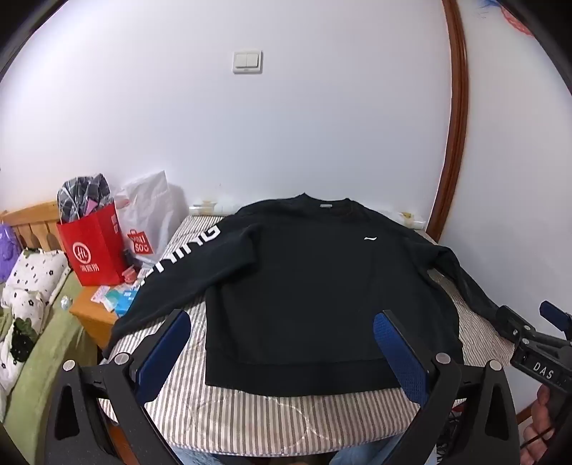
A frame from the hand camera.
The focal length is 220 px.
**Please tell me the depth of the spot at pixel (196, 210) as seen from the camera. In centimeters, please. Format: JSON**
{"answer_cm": 66.2}

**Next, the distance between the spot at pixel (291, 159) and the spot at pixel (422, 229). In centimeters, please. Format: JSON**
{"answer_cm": 56.1}

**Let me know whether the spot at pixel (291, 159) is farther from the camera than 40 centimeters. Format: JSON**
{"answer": true}

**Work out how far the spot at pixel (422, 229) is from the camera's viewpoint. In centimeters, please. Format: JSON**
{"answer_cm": 72.6}

